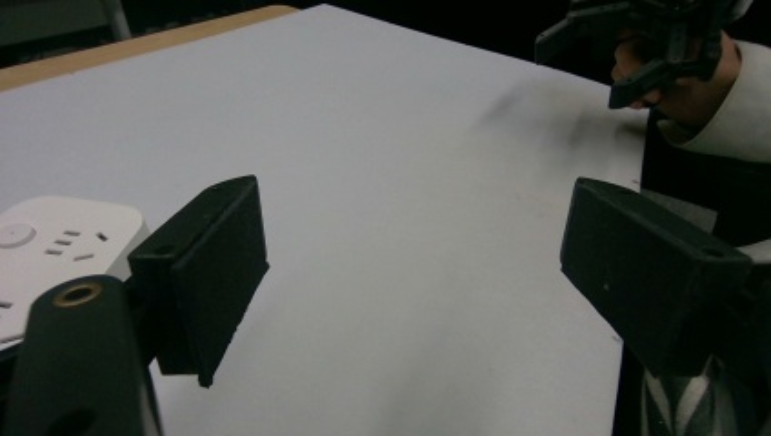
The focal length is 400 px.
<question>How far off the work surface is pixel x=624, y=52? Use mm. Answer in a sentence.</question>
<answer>Its height is 82 mm.</answer>
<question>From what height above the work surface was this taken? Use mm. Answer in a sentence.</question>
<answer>It's 179 mm up.</answer>
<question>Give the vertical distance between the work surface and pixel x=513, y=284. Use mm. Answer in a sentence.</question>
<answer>It's 0 mm up.</answer>
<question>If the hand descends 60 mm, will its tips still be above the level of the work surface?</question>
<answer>Yes.</answer>
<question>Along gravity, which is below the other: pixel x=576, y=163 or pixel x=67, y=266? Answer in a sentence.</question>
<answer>It's pixel x=576, y=163.</answer>
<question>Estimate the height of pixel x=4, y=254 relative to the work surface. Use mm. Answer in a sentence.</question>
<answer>It's 32 mm up.</answer>
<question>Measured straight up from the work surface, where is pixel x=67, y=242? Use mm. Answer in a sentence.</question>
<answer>It's 32 mm up.</answer>
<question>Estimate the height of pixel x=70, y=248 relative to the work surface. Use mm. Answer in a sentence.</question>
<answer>It's 32 mm up.</answer>
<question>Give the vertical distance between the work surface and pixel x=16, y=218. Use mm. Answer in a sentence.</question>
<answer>It's 32 mm up.</answer>
